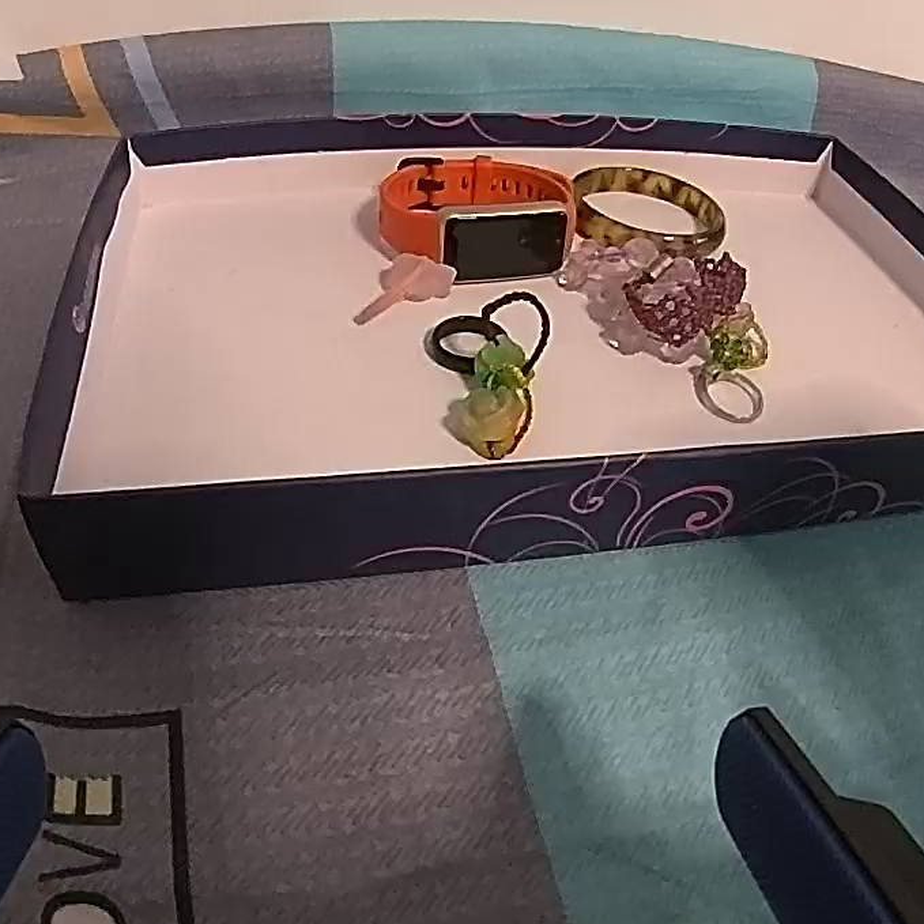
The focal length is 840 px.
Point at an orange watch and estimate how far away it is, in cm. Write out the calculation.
Pixel: (494, 219)
Edges: (380, 221), (573, 217)
Span in the image = √((573 − 380)² + (221 − 217)²) = 193 px
Physical span ≈ 6.1 cm
Distance from the camera = focal length × physical span / span in the image = 840 × 6.1 / 193 = 26.5 cm
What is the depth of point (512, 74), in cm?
34.9
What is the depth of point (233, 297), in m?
0.25
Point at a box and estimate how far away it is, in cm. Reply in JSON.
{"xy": [215, 434], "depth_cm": 20.7}
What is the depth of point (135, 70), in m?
0.33
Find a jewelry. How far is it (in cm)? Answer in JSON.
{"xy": [645, 183], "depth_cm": 30.9}
